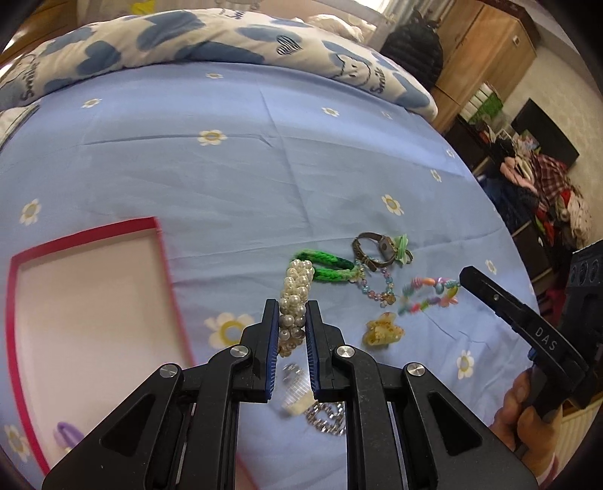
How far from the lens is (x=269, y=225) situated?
0.278 meters

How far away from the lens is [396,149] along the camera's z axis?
538mm

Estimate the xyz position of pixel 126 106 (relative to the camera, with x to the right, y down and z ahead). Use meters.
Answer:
(-0.335, -0.290, 0.317)

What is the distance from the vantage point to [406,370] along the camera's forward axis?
64 mm

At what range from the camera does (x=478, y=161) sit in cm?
134.4

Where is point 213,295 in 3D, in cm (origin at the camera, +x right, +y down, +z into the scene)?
(-7.4, 4.6, 21.4)

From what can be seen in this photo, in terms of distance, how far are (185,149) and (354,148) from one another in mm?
334

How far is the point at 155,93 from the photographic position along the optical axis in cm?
36.3

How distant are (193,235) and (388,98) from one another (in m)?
0.950

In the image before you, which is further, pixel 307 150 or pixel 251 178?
pixel 307 150

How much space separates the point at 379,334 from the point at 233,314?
15.0 cm

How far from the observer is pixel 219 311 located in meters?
0.207

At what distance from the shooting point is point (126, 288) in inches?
7.25

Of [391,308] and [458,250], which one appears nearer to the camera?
[391,308]

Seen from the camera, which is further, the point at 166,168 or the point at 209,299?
the point at 166,168

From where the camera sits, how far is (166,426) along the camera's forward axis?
0.044m

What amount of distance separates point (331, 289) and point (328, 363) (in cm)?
18.9

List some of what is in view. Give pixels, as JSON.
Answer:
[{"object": "folded quilt", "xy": [211, 34]}]
